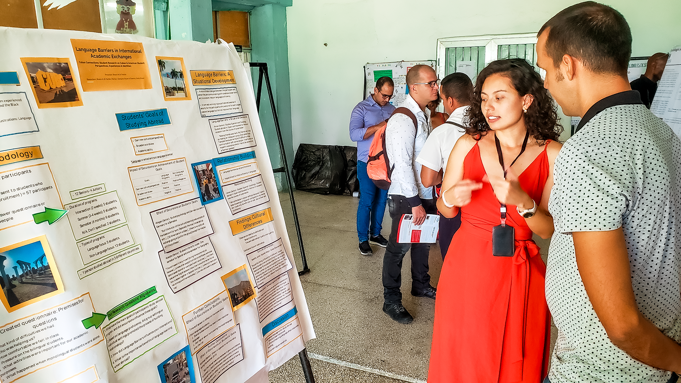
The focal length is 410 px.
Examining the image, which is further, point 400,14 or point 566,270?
point 400,14

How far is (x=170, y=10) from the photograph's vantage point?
3.54 m

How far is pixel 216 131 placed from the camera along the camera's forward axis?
123 cm

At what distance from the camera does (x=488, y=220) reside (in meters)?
1.44

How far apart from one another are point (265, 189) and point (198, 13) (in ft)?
9.27

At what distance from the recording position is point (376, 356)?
222 centimetres

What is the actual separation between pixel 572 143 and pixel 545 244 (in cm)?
352

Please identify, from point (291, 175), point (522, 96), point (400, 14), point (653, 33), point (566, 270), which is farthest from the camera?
point (291, 175)

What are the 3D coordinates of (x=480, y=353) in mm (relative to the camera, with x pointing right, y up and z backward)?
(483, -559, -1420)

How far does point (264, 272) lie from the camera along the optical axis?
1.31m

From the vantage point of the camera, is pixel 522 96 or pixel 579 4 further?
pixel 522 96

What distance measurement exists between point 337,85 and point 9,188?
5487mm

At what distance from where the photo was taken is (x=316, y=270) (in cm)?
338

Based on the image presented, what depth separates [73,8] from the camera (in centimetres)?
201

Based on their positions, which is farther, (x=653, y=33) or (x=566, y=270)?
(x=653, y=33)

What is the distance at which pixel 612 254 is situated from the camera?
748 mm

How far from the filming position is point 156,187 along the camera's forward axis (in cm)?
103

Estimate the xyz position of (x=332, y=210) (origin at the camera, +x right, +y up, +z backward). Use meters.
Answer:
(-0.10, -0.24, -5.16)

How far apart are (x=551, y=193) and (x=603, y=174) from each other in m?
0.14

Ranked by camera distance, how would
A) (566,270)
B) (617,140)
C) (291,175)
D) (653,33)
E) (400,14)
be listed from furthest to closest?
(291,175), (400,14), (653,33), (566,270), (617,140)

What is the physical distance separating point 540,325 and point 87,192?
1.40 meters

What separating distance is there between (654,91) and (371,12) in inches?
133

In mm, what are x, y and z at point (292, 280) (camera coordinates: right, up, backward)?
(-168, -315, -1449)
